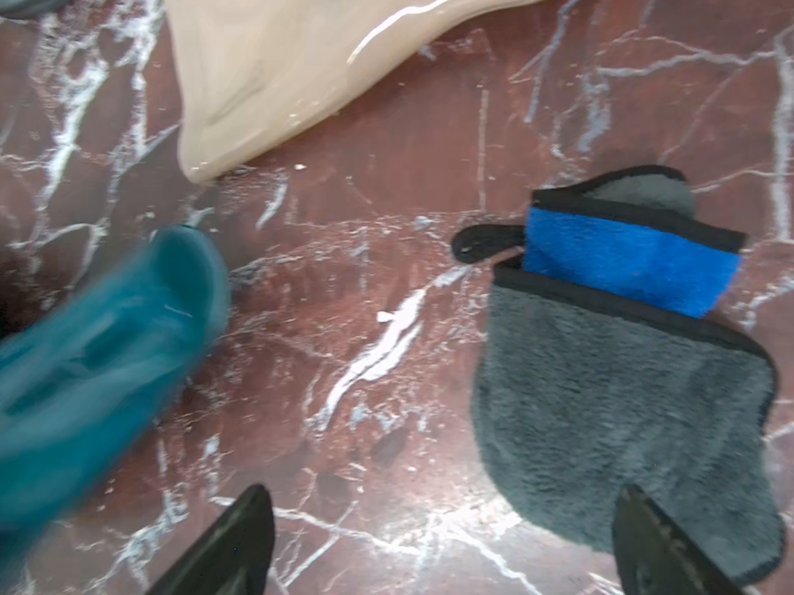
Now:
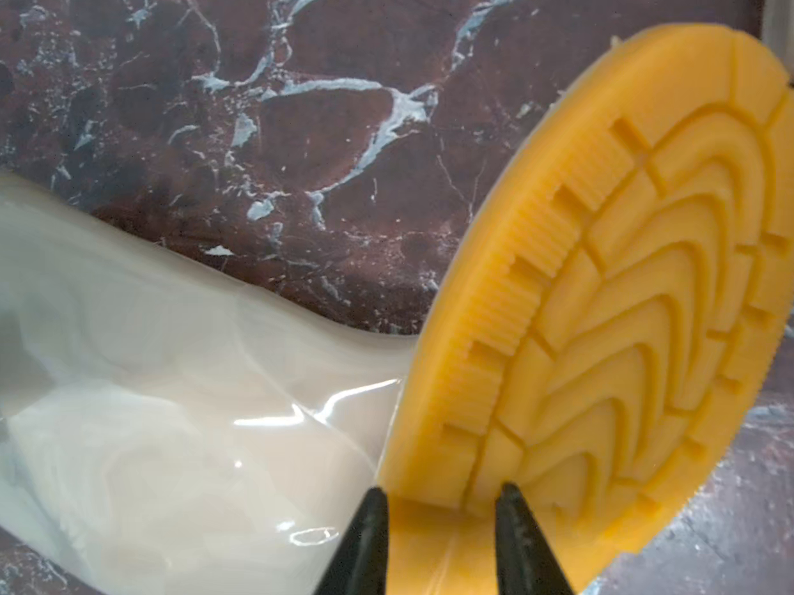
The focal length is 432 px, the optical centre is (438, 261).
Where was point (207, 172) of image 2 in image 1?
[22, 293]
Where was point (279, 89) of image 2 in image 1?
[46, 240]
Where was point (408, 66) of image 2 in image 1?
[94, 212]
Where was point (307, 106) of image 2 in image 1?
[59, 244]
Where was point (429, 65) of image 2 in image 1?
[102, 209]
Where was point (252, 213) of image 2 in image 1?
[45, 307]
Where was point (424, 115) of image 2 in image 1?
[105, 233]
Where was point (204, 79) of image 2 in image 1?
[14, 245]
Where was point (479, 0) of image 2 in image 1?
[114, 175]
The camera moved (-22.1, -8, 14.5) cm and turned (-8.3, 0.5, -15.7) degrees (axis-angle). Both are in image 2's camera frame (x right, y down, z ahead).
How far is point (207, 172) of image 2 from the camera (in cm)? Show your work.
Match in image 1: (22, 293)
Lens distortion: small
Without the rotation = (22, 293) rotated by (8.3, -0.5, 15.7) degrees = (22, 113)
Shift in x = 22 - 207 = -185 px
Pixels from centre = 22 - 438 = -416 px
Depth = (focal length * move right - pixels from centre * move ahead) / shift = (432 * (-22.1) - (-416) * 14.5) / (-185) = (-9547.2 - (-6032)) / (-185) = -3515.2 / (-185) = 19.0 cm
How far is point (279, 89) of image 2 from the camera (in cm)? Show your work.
Match in image 1: (46, 240)
Lens distortion: small, but non-square pixels can throw off triangulation
Estimated depth ~ 17.4 cm
